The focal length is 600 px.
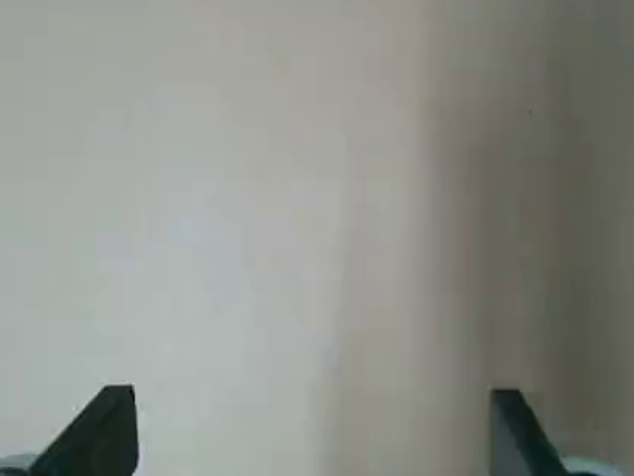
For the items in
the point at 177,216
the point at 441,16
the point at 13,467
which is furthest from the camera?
the point at 177,216

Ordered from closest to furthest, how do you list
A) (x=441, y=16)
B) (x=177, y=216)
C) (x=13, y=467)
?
(x=13, y=467), (x=441, y=16), (x=177, y=216)

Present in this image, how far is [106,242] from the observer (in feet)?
2.017

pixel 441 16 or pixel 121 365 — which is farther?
pixel 121 365

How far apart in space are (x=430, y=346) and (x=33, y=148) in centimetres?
44.3

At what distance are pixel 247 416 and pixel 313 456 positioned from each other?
8.1cm

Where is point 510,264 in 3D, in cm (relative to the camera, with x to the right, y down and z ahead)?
(19.4, 2.6, 59.5)

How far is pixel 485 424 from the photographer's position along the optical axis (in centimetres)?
62.0

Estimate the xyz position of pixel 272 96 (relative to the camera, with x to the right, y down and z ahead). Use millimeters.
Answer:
(-44, -139, 586)

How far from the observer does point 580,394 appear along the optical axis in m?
0.611

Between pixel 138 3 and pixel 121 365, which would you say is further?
pixel 121 365

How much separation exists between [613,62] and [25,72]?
57.7cm

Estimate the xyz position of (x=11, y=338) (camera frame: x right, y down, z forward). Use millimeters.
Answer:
(-311, 102, 635)

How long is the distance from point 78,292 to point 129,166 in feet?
0.455

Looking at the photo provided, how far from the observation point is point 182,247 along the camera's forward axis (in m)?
0.611

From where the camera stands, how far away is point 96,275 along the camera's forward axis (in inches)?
24.42

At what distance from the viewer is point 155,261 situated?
2.017 feet

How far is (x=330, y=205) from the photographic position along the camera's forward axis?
0.597 metres

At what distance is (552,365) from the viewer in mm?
608

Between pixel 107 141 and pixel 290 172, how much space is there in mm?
184

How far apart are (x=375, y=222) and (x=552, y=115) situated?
0.203 metres

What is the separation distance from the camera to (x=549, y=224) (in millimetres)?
588

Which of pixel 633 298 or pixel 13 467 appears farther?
pixel 633 298
